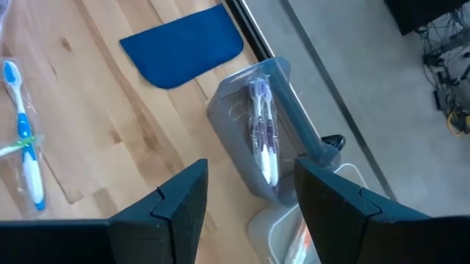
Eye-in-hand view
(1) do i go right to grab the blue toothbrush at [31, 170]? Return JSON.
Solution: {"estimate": false}
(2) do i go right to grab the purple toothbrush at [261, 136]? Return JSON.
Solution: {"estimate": true}
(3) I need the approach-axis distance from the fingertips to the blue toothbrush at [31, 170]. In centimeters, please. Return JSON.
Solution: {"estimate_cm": 14.6}
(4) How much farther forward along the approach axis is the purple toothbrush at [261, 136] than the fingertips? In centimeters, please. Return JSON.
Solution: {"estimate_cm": 25.2}
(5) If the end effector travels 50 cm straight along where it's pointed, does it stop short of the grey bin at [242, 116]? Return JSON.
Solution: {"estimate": false}
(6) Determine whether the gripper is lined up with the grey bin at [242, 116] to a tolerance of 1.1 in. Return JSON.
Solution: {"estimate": false}
